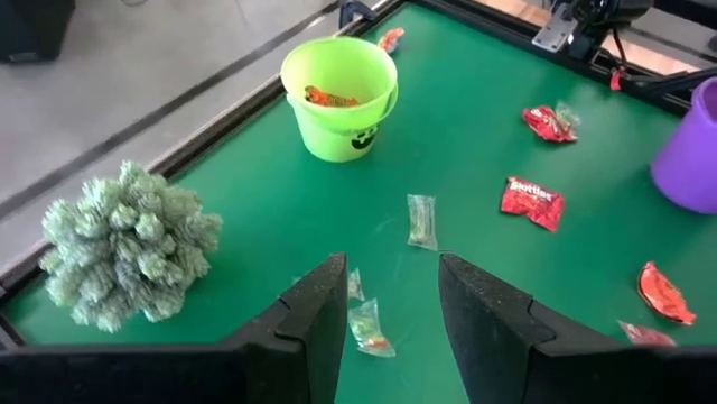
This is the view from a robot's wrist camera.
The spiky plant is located twenty-eight centimetres from the end effector's fingertips.
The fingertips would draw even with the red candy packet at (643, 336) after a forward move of twenty-three centimetres.
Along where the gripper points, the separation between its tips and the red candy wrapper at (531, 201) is thirty-seven centimetres.
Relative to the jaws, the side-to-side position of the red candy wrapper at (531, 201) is twenty-two centimetres to the right.
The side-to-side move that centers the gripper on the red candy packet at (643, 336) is thirty centimetres to the right.
